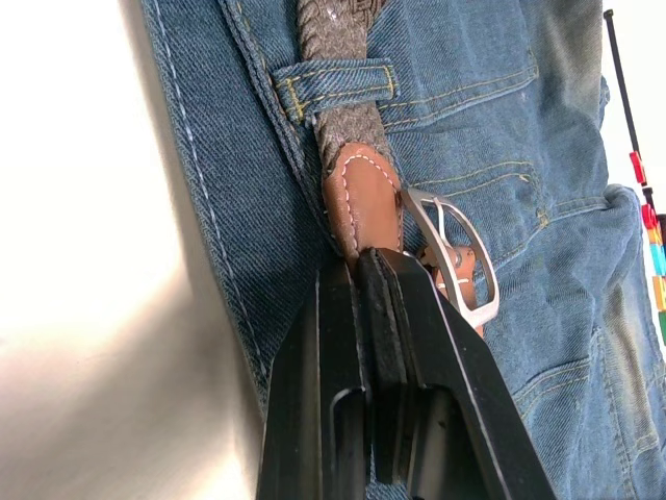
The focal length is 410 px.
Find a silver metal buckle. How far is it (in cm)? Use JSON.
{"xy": [414, 198], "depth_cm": 11.3}
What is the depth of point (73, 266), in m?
0.07
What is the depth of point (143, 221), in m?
0.08
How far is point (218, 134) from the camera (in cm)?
9.2
